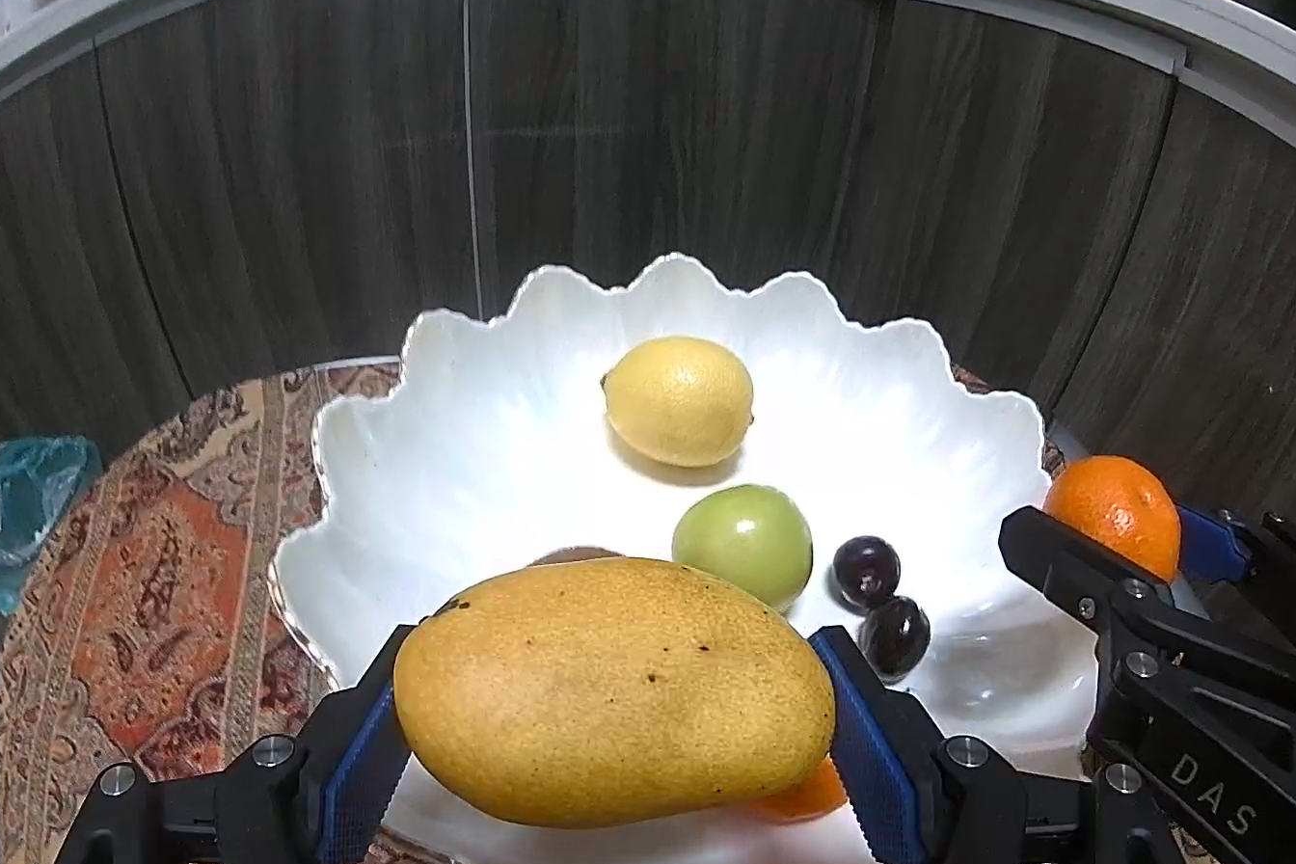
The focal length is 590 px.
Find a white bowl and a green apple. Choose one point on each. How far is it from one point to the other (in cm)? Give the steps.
White bowl: at (453, 478), depth ≈ 22.1 cm
Green apple: at (744, 543), depth ≈ 18.2 cm
Difference across the image ≈ 10.4 cm
Depth difference = 22.1 - 18.2 = 3.9 cm
Straight-line distance = √(difference across the image² + depth difference²) = √(10.4² + 3.9²) = 11.1 cm
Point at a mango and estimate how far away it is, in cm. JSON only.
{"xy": [612, 695], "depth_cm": 8.3}
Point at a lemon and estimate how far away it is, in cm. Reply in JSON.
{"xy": [680, 413], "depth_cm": 22.5}
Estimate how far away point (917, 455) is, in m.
0.241
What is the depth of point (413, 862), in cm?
14.4
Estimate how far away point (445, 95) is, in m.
0.469
